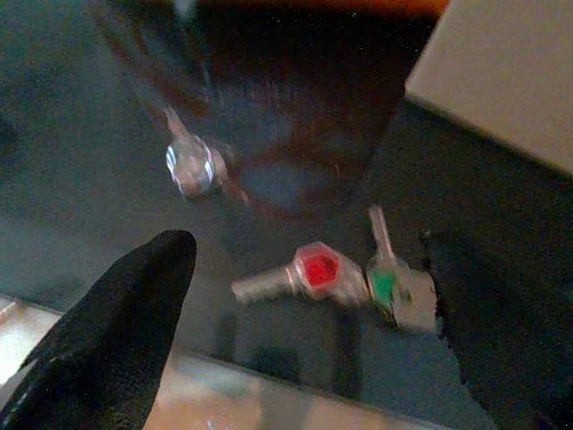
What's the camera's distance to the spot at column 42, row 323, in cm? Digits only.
16.0

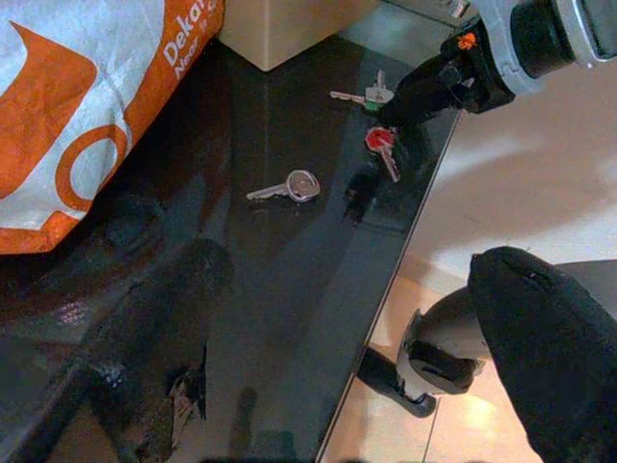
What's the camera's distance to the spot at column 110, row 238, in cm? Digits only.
25.7

